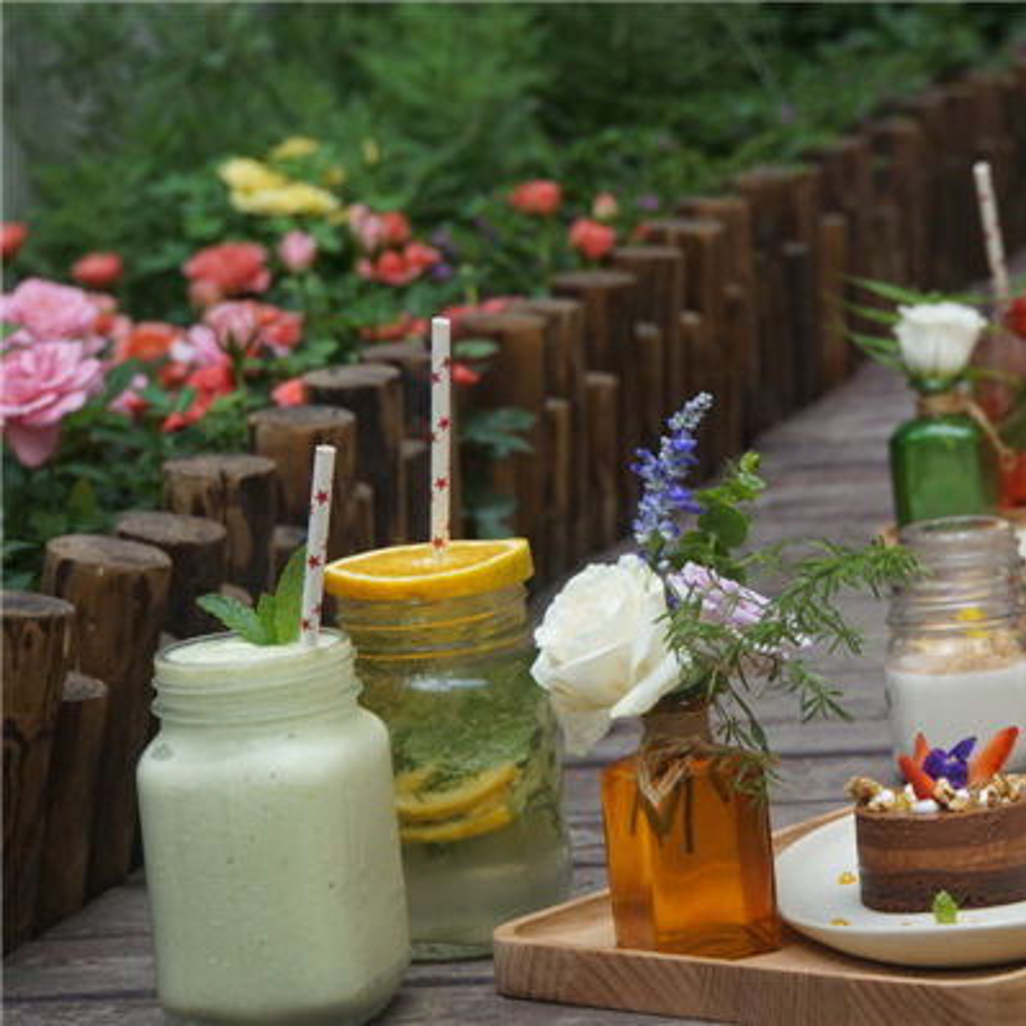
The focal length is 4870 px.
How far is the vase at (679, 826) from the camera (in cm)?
174.7
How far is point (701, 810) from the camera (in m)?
1.719
